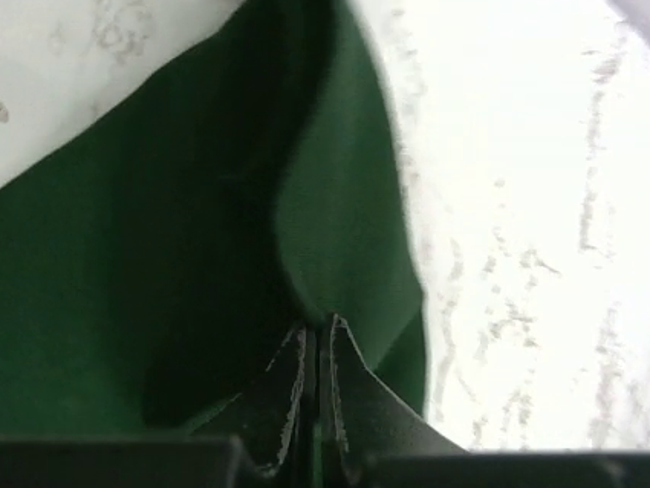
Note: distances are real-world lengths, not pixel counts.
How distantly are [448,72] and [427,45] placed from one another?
0.013 metres

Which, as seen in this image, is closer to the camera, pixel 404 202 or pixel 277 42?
pixel 277 42

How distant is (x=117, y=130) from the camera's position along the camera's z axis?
17.1 cm

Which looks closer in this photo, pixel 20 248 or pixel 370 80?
pixel 20 248

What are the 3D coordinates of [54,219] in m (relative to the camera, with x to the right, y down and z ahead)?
(-0.075, -0.007, 0.166)

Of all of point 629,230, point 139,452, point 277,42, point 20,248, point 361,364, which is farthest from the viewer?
point 629,230

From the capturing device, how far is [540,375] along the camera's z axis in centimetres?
25.4

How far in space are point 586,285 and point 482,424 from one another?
0.079m

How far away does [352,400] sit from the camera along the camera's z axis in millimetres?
94

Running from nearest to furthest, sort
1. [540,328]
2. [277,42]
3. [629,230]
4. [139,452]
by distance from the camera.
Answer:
[139,452], [277,42], [540,328], [629,230]

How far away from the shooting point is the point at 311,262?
178 mm

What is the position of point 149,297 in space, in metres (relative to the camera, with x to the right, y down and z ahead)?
(-0.052, 0.016, 0.177)

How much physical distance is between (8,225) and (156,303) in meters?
0.045

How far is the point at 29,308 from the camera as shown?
0.164m

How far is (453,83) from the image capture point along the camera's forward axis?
8.92 inches

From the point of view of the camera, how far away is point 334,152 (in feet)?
0.592

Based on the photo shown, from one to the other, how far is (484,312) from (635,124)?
118 millimetres

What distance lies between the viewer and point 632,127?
0.892ft

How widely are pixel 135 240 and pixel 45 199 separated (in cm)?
2.7

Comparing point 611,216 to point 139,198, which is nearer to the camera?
point 139,198

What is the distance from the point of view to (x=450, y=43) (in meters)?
0.225

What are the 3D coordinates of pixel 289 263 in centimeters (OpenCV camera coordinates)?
(-1.0, 0.6, 17.4)

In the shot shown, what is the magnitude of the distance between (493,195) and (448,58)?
55 millimetres
